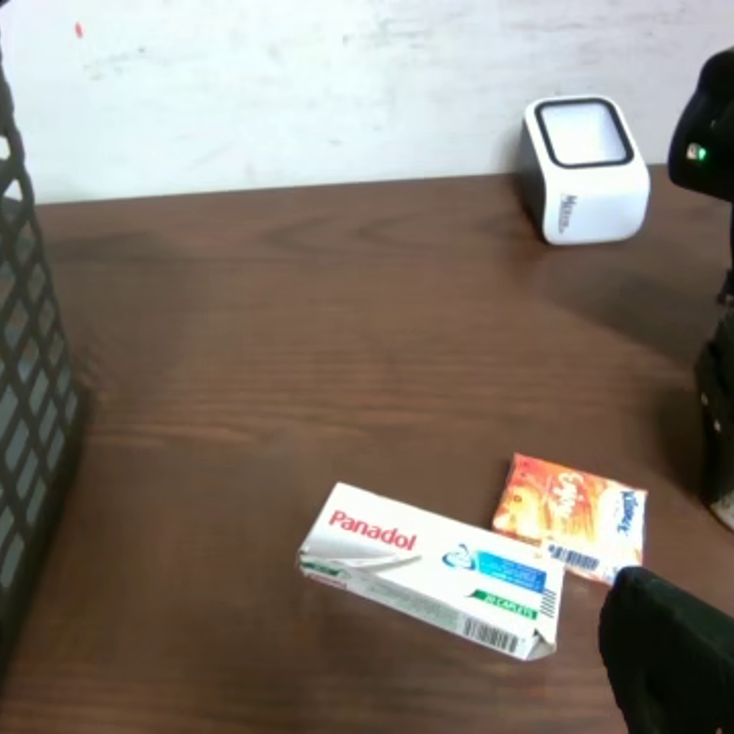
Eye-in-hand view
Where should a highlight box go to cover the white cube scanner, right or left?

Right.

Viewed in portrait after an anticlockwise quarter-turn, does the white cube scanner lie toward the top or bottom?

Top.

